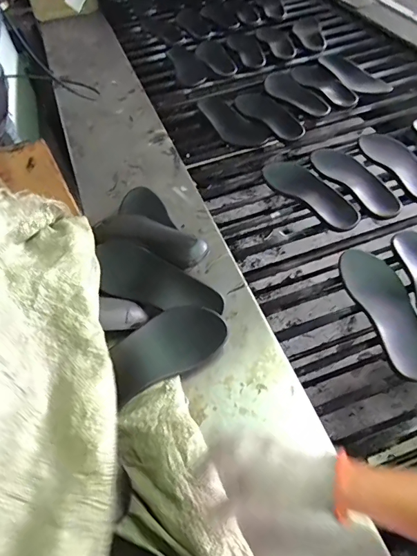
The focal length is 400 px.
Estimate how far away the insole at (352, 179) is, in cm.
85.4
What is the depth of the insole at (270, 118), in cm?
102.5
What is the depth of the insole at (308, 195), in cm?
83.8
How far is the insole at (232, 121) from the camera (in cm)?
102.3
